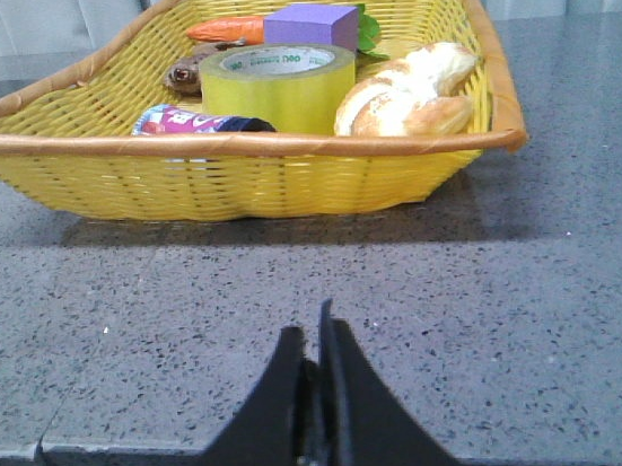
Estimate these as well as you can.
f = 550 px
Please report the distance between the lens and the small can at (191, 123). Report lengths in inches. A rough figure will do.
about 12 in
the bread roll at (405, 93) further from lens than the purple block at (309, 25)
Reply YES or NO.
NO
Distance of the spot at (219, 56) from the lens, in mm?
about 411 mm
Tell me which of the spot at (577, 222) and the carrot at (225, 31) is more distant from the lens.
the carrot at (225, 31)
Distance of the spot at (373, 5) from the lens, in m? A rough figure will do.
about 0.56 m
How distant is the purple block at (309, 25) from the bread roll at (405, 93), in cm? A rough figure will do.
about 16 cm
